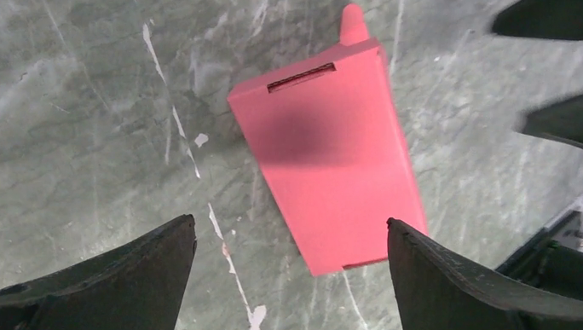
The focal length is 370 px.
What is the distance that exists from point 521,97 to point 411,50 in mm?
174

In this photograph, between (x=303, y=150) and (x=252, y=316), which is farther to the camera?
(x=252, y=316)

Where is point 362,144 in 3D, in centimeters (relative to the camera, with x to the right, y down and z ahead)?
(3.7, -1.1, 19.2)

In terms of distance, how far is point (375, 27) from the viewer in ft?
0.85

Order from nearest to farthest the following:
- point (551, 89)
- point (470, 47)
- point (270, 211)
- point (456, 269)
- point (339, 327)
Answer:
point (456, 269)
point (270, 211)
point (339, 327)
point (470, 47)
point (551, 89)

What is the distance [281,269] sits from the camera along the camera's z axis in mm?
252

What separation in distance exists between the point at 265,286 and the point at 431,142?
0.18m

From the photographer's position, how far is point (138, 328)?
100 millimetres

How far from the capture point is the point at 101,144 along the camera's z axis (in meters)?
0.18

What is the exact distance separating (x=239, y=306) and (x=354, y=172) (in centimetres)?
11.8

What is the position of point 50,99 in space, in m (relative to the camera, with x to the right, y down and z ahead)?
(-0.108, -0.029, 0.170)

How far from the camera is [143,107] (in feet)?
0.62

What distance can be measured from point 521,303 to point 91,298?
87mm

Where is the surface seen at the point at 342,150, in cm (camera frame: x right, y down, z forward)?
(2.7, -0.8, 19.5)

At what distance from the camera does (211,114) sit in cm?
20.9

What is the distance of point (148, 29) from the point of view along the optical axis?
186 millimetres

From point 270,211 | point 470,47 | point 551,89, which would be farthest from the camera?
point 551,89

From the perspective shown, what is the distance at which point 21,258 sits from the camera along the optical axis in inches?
6.82

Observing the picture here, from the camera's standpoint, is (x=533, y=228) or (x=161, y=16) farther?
(x=533, y=228)

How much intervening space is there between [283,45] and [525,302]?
19.2cm

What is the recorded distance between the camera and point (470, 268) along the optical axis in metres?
0.09

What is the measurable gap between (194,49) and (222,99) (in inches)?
1.16
